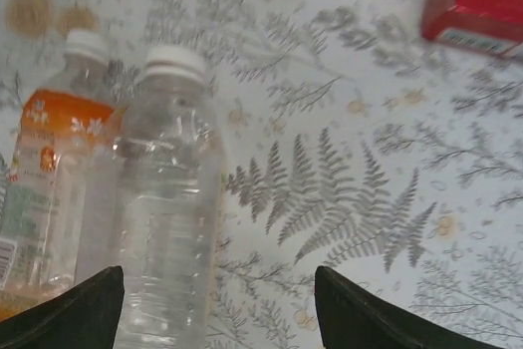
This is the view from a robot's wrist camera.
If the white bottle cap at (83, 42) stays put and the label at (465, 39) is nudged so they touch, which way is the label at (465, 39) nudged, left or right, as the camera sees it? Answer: Left
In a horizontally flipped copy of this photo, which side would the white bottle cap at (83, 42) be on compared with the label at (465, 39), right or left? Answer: Right
